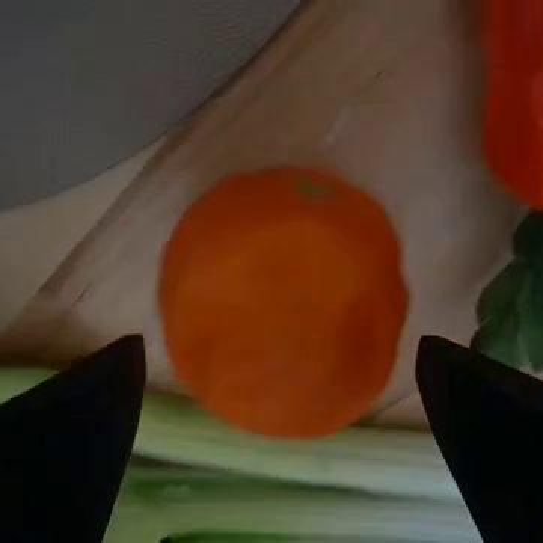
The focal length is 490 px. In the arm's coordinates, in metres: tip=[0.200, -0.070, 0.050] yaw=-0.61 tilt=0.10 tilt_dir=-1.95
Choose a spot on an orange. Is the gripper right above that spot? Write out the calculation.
Orange: pixel (282, 296)
Spot straight below the gripper: (284, 340)
Gap right in the image ≈ -0.001 m
Gap up in the image ≈ 0.010 m
Image right, in the arm's axes = (cos(yaw), sin(yaw)) = (cos(-0.61), sin(-0.61)) = (0.820, -0.573)
Image up, in the arm's axes = (-sin(yaw), cos(yaw)) = (0.573, 0.820)
Move = gap right × image right + gap up × image up = -0.001 × (0.820, -0.573) + 0.010 × (0.573, 0.820) = (0.005, 0.009) m
New position = tip + move = (0.200, -0.070) + (0.005, 0.009) = (0.205, -0.061) m
Distance to move = √(0.005² + 0.009²) = 0.010 m
Lined up (within 0.02 m)? 0.010 < 0.02, so yes
